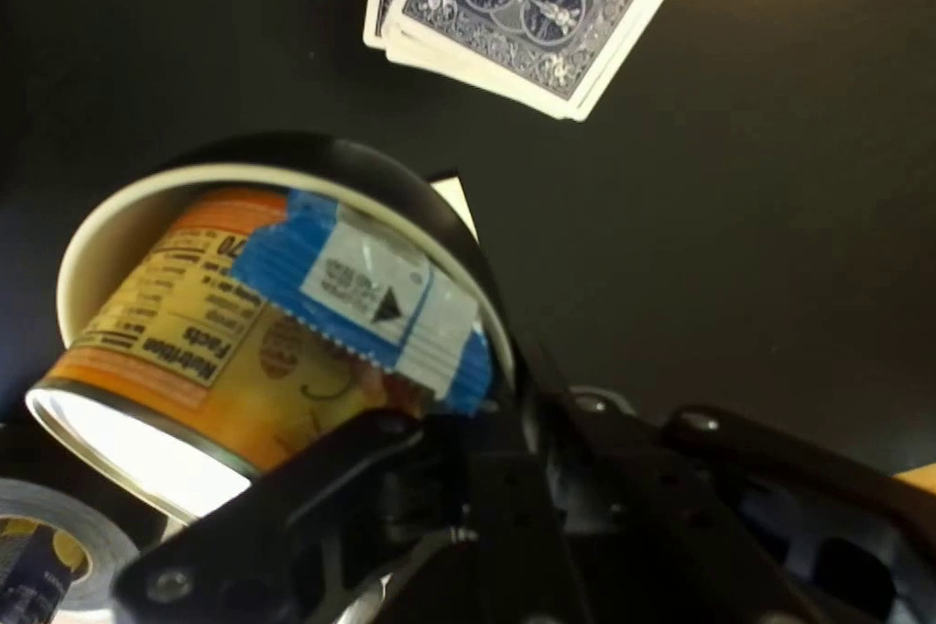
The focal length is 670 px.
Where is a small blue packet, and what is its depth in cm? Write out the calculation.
Location: (327, 263)
Endpoints: (265, 227), (491, 362)
Apparent size = sqrt((491 - 265)^2 + (362 - 227)^2) = 263 px
Physical size ≈ 5.4 cm
Depth = focal length * physical size / apparent size = 670 * 5.4 / 263 = 13.8 cm
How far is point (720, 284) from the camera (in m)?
0.34
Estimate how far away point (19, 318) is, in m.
0.41
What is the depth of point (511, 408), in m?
0.13
